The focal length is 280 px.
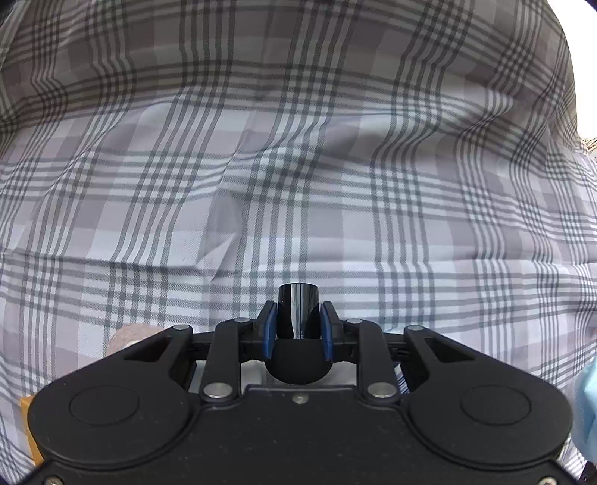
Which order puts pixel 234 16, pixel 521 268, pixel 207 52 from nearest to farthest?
pixel 234 16 → pixel 207 52 → pixel 521 268

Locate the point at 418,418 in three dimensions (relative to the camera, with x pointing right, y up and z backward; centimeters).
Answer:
(2.6, -3.8, -4.8)

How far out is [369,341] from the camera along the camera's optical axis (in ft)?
0.285

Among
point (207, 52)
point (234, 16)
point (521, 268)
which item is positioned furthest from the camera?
point (521, 268)

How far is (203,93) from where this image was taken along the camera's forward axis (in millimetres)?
215

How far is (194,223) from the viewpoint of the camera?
17.8 cm

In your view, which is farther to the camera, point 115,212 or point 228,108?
point 228,108

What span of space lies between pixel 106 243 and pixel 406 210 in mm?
237

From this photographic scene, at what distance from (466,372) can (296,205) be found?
163 mm

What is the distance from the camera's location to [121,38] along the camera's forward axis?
0.156m

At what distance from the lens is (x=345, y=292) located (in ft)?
0.609

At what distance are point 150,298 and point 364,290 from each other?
5.73 inches

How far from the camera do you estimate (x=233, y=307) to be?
0.563 ft

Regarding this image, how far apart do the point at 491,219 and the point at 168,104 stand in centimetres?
32.6

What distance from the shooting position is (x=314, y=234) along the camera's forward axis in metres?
0.196

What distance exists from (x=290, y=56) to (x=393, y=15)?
0.096 m

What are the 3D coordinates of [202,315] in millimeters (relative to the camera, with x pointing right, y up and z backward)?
(-63, -46, -166)

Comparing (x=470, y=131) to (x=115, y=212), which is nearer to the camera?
(x=115, y=212)

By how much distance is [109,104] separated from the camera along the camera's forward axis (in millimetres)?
205

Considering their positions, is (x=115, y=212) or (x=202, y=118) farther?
(x=202, y=118)

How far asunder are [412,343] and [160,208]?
18.1 centimetres

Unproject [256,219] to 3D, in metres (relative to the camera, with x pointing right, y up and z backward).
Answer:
(-0.031, 0.016, -0.191)

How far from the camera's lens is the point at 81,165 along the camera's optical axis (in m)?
0.179
